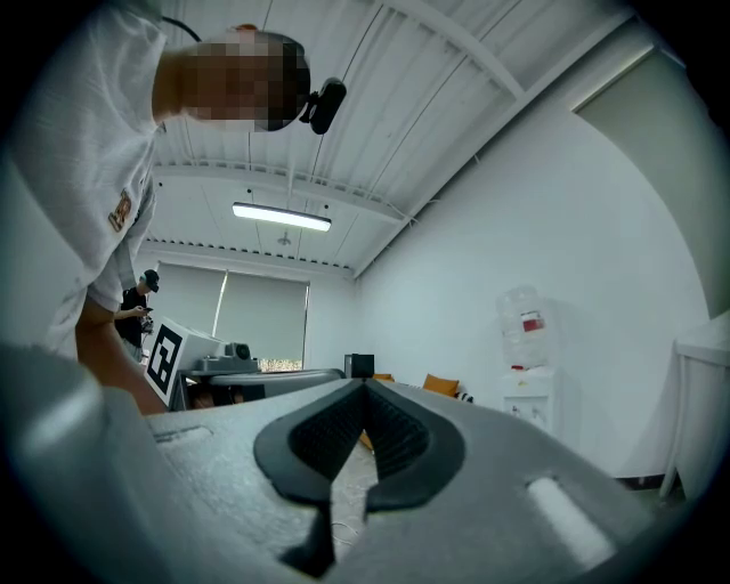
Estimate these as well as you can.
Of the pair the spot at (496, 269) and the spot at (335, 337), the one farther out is the spot at (335, 337).
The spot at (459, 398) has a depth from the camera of 122 cm.
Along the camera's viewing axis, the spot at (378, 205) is 213 cm out.
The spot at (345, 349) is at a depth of 333 cm.
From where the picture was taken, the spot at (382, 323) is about 270 cm away.
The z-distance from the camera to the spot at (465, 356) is 132 cm.
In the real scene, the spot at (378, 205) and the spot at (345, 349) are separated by 266 cm, point to point.
